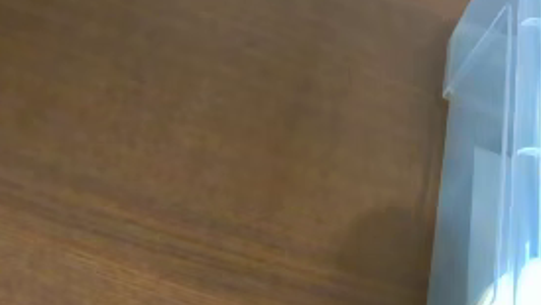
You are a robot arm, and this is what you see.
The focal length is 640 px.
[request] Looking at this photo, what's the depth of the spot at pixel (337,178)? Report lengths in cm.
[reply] 41.6 centimetres
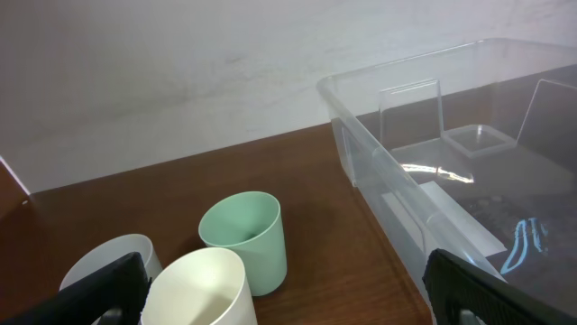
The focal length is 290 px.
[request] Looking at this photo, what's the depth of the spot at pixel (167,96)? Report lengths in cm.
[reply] 57.4 centimetres
